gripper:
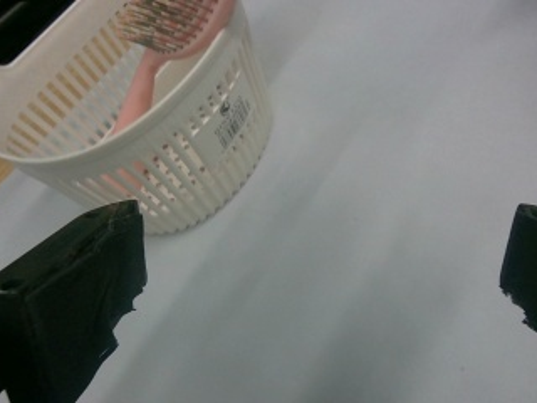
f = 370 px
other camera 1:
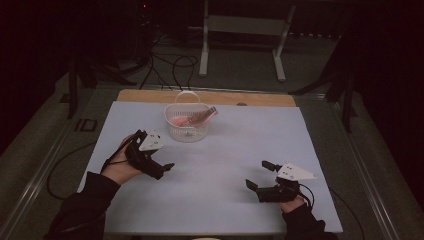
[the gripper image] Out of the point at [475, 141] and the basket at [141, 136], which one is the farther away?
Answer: the point at [475, 141]
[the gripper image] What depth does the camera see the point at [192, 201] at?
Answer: approx. 22.1 centimetres
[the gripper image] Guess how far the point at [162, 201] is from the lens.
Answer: approx. 21.2 centimetres
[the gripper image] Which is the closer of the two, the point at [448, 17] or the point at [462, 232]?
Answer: the point at [462, 232]
